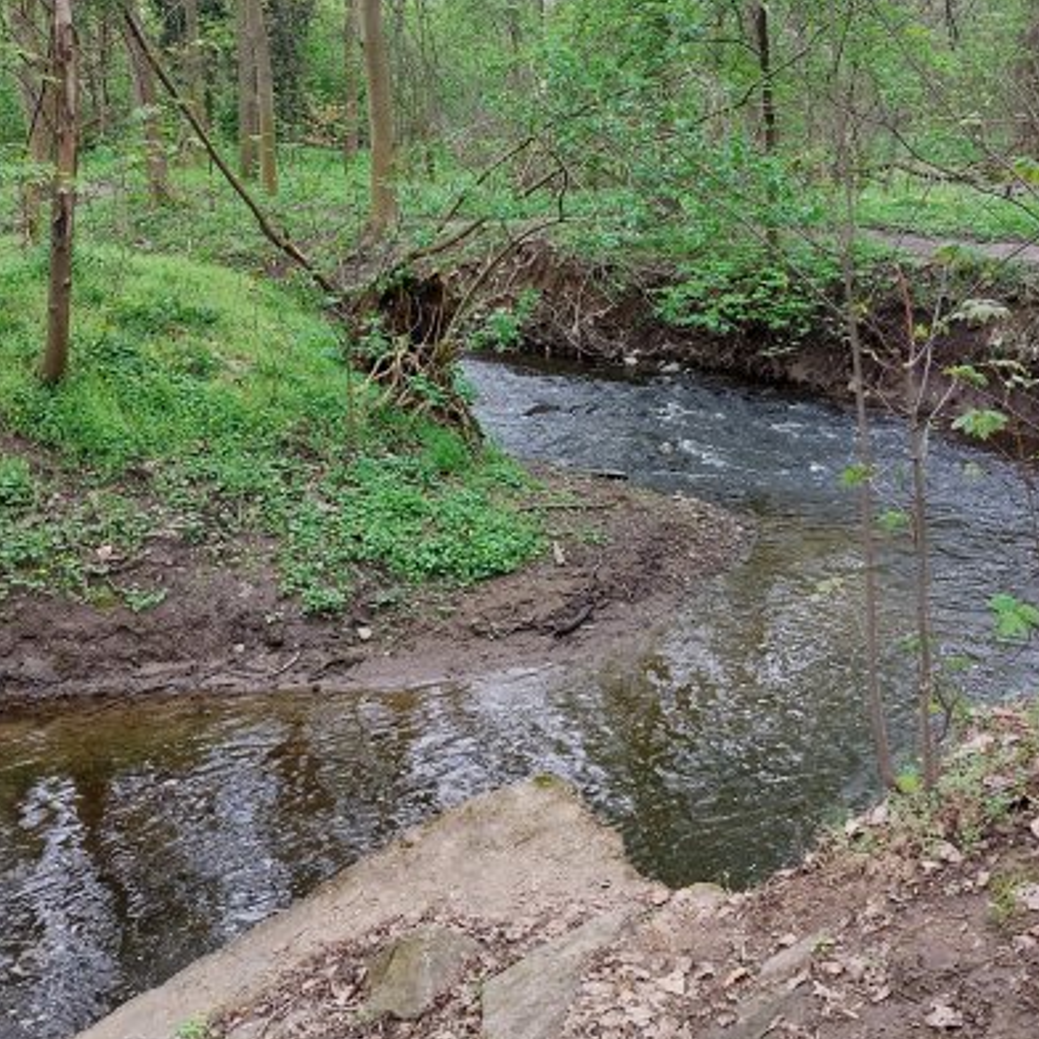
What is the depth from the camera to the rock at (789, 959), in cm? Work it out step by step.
Edge pixels: (758, 982), (832, 940)
Actual size across the view ~ 26.6 cm
Size in pixels = sqrt((832 - 758)**2 + (982 - 940)**2) = 85 px
Focal length ~ 1200 px
Distance from the camera = focal length * actual size / size in pixels = 1200 * 26.6 / 85 = 375.5 cm
